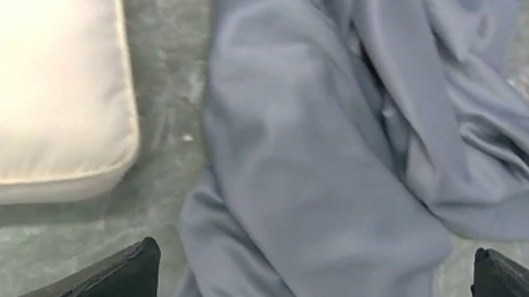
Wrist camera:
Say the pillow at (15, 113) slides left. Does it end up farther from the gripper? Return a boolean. true
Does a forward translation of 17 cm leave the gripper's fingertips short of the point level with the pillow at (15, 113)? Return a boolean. false
